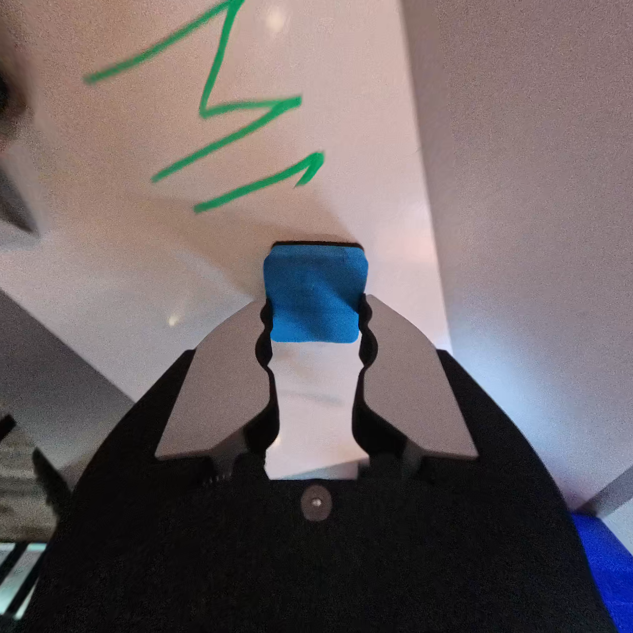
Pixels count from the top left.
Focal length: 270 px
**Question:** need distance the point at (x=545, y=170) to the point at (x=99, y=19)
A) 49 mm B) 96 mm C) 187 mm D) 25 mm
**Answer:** C)

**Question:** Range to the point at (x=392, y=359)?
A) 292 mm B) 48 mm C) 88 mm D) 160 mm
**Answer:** C)

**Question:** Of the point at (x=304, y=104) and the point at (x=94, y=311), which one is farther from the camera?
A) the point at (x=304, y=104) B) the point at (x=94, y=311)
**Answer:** B)

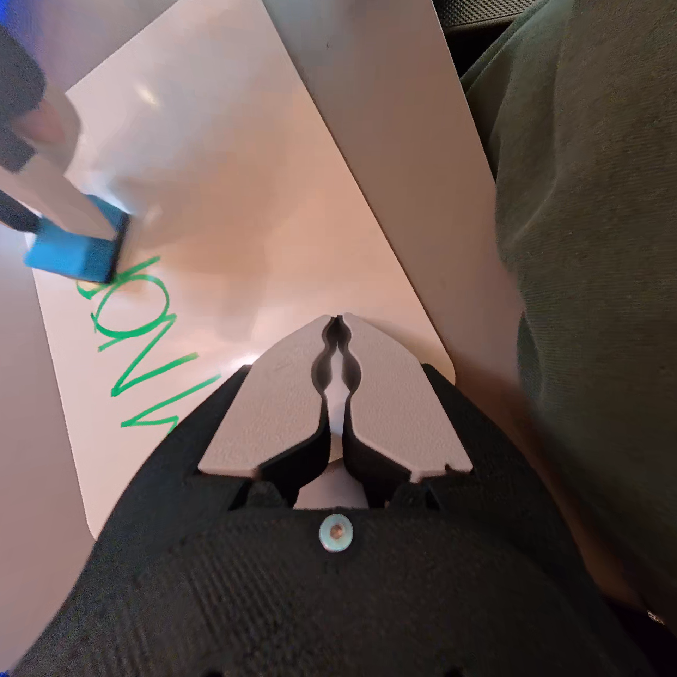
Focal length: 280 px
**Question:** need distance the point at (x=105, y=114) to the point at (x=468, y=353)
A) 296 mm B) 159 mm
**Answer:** A)

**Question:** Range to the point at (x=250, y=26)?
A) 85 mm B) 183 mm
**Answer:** B)

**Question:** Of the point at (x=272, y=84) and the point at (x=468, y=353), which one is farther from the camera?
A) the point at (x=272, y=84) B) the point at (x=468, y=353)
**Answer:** A)

